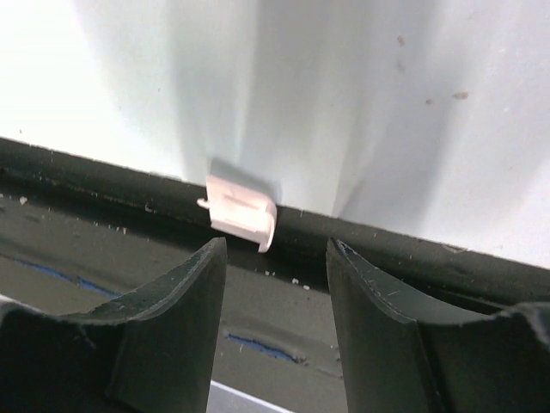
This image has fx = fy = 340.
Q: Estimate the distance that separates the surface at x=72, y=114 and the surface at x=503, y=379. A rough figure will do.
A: 7 inches
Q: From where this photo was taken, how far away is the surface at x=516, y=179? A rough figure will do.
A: 4 inches
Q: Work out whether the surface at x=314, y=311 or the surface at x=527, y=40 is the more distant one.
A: the surface at x=314, y=311
